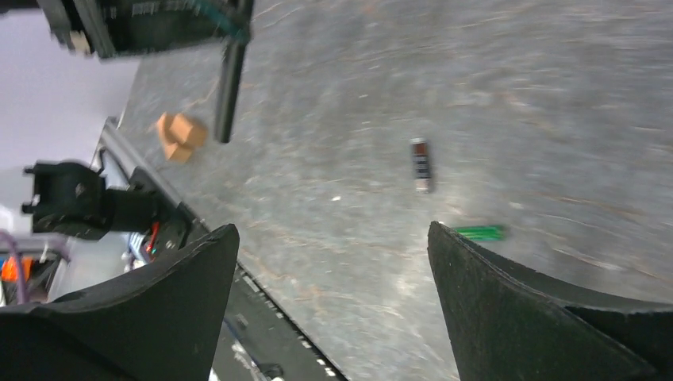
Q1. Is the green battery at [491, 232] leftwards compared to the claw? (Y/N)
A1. N

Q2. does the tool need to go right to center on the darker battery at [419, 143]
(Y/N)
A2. Y

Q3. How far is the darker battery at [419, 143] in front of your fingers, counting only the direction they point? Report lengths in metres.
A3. 0.118 metres.

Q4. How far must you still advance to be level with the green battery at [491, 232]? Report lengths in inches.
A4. 1.7 inches.

